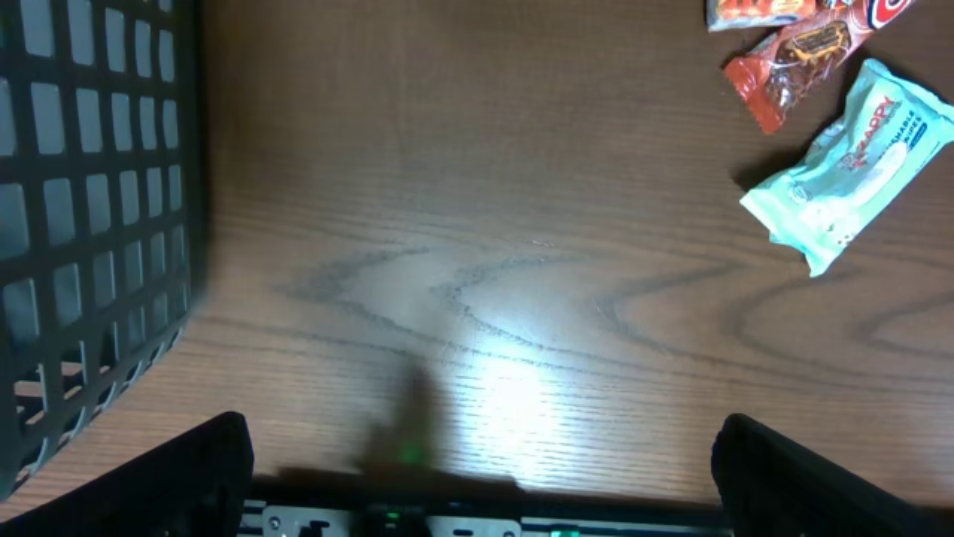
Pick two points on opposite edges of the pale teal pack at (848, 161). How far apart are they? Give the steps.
Real size ~ 5.5 cm
Edges: (820, 136), (890, 199)
Apparent size = sqrt((890 - 820)**2 + (199 - 136)**2) = 94 px
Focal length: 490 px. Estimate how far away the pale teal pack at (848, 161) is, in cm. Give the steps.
Depth = focal length * real size / apparent size = 490 * 5.5 / 94 = 28.7 cm
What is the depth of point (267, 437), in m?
0.39
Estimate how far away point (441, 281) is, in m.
0.35
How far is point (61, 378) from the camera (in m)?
0.21
